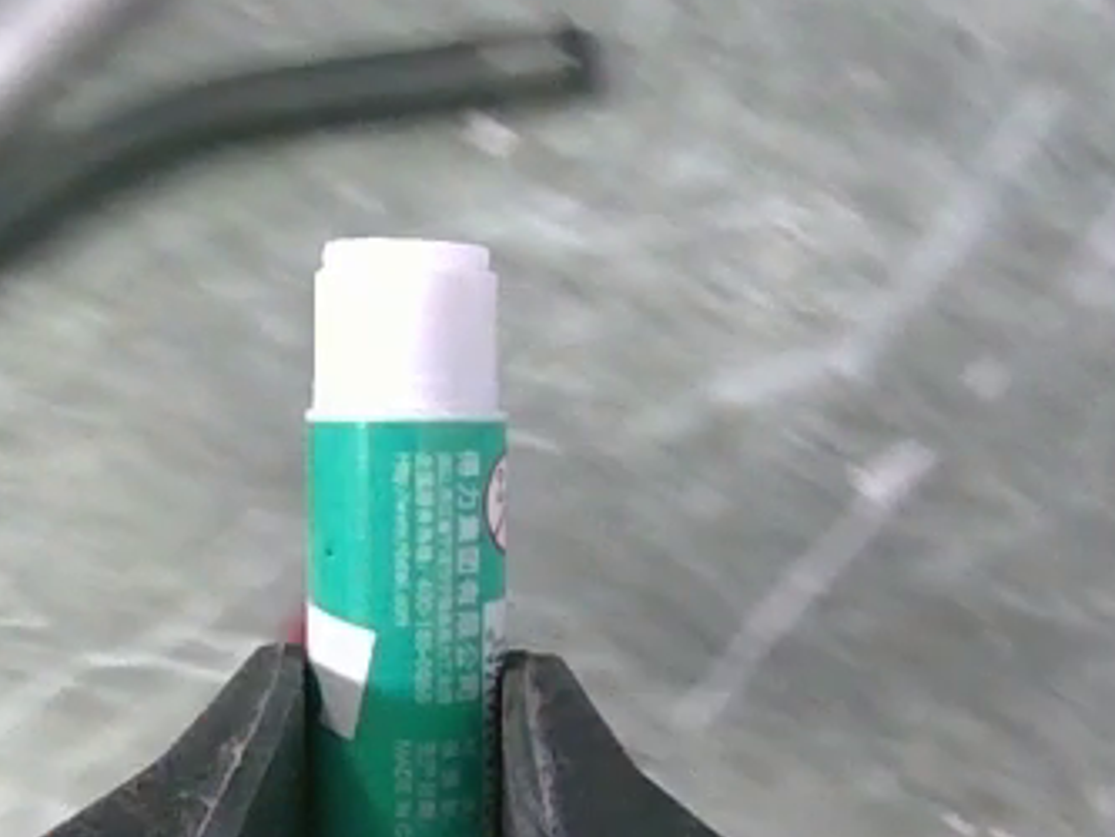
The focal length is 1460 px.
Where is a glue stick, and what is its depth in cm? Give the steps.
Position in the image: (403, 292)
Edges: (309, 642), (500, 642)
Span in pixels = 500 - 309 = 191 px
Physical span ≈ 1.8 cm
Depth = focal length * physical span / span in pixels = 1460 * 1.8 / 191 = 13.8 cm
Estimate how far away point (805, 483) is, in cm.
39.7
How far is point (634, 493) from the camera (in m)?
0.42
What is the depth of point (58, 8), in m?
0.55
